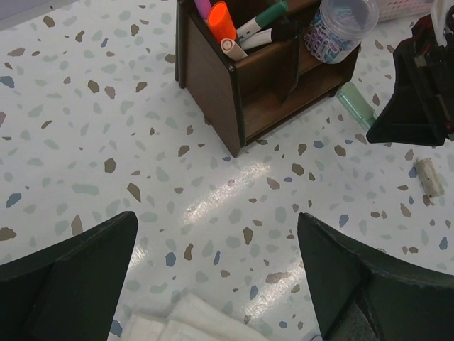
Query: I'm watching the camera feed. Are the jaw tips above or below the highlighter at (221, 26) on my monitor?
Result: below
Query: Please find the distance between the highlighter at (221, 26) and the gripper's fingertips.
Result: 182 millimeters
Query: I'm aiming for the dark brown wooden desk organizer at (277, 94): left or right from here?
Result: right
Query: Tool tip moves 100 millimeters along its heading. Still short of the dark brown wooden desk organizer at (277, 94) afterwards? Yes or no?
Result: yes
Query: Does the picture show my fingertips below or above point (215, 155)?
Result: below
